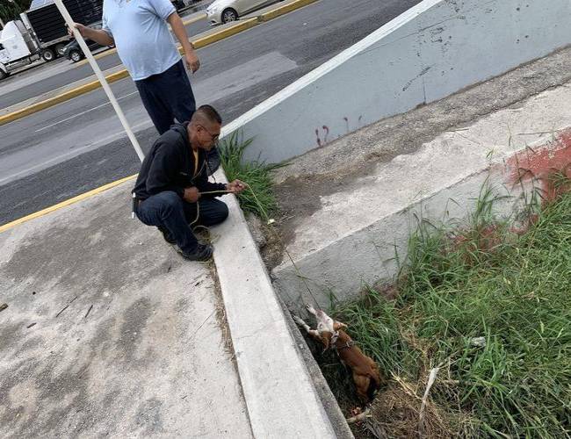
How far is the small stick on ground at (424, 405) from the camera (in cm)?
249.8
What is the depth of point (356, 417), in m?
2.586
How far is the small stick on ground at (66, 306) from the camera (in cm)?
312.9
